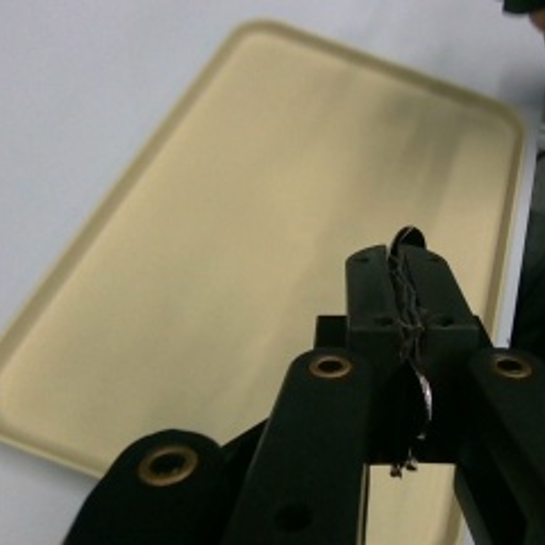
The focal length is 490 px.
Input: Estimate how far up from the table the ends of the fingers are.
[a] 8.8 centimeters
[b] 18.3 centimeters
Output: [b] 18.3 centimeters
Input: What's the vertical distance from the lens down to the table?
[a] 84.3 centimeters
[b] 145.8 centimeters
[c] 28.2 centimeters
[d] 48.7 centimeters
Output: [c] 28.2 centimeters
